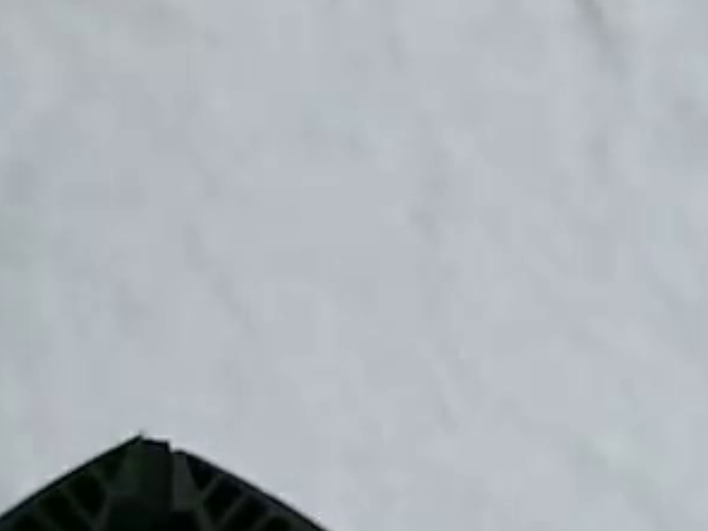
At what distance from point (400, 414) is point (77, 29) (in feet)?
0.283

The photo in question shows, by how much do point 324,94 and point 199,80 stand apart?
2.1 centimetres

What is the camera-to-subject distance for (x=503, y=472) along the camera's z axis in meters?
0.193

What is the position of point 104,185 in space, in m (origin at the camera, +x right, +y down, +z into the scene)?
(-0.043, -0.014, 0.184)

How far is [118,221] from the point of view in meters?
0.186

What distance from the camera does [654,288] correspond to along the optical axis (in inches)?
7.45

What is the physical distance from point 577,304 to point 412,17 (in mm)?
56

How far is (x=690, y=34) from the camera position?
18.3 centimetres

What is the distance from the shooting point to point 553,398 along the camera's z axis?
7.55 inches

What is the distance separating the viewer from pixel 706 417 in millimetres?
193

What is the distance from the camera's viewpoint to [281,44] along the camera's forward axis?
0.182m

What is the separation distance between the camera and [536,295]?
0.189 meters

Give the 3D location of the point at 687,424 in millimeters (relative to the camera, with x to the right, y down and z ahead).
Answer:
(57, 27, 193)

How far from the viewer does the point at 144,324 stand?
189 mm

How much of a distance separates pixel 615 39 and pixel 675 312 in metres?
0.046

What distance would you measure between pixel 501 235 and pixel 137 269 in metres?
0.063

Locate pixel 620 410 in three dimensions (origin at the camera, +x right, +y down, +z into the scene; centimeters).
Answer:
(4.6, 2.5, 19.2)

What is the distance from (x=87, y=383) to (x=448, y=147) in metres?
0.076
